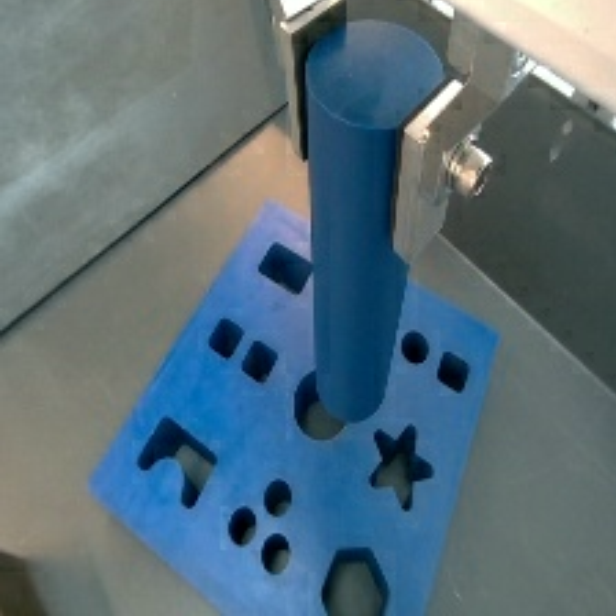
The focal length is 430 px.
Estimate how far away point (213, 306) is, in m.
0.358
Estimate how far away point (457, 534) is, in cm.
33.3
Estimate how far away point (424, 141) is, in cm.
10.5
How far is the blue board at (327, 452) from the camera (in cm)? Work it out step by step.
Actual size ≈ 22.6 cm
Opposite edges: (169, 358), (447, 525)
Size in the image = sqrt((447 - 169)^2 + (525 - 358)^2) = 324 px
Distance = focal length * actual size / size in the image = 430 * 22.6 / 324 = 30.0 cm
